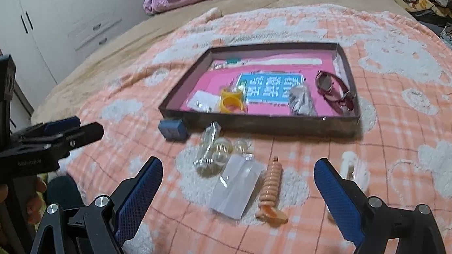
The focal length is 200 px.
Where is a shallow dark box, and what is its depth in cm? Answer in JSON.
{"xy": [260, 125], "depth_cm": 26.7}
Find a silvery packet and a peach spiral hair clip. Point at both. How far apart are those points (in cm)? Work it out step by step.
Silvery packet: pixel (300, 97), depth ≈ 26.9 cm
Peach spiral hair clip: pixel (271, 191), depth ≈ 20.3 cm
Offset across the image ≈ 11.7 cm
Depth offset = 26.9 − 20.3 = 6.6 cm
Distance = √(offset across the image² + depth offset²) = √(11.7² + 6.6²) = 13.4 cm
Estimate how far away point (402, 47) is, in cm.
37.4
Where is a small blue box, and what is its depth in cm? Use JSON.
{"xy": [172, 130], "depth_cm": 29.1}
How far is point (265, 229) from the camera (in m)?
0.182
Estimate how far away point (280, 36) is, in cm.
52.8
